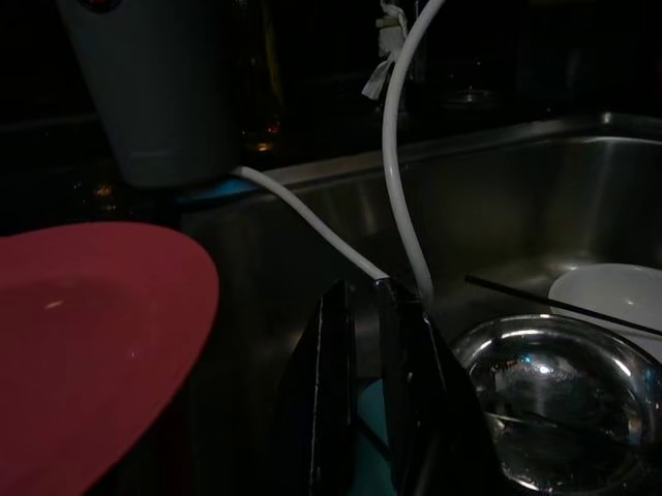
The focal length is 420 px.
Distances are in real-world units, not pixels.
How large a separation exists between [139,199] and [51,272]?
0.400ft

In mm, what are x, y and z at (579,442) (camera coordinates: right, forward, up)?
(179, 312, -147)

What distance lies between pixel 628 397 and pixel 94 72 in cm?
46.9

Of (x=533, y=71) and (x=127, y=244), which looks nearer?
(x=127, y=244)

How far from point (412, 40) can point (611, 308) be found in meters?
0.348

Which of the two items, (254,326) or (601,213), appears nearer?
(254,326)

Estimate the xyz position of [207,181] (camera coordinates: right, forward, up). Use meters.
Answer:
(-0.120, 0.392, 0.059)

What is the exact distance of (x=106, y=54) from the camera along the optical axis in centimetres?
30.3

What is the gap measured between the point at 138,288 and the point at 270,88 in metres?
0.267

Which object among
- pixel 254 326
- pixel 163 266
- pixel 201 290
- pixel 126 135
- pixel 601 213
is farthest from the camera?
pixel 601 213

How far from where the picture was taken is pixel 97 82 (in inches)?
12.57

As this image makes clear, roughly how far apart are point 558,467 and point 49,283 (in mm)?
357

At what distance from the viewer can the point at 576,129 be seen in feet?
1.628

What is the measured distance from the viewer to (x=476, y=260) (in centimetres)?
49.5

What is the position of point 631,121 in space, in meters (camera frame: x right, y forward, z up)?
(0.342, 0.491, 0.144)

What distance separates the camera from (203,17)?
31.8cm

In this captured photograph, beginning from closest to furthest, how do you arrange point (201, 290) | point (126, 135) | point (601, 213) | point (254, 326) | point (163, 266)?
1. point (201, 290)
2. point (163, 266)
3. point (126, 135)
4. point (254, 326)
5. point (601, 213)

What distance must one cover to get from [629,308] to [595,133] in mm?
201

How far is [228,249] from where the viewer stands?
380 mm

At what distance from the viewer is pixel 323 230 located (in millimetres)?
415

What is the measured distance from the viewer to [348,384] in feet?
0.236

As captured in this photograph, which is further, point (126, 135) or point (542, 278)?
point (542, 278)

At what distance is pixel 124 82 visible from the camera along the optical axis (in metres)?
0.313
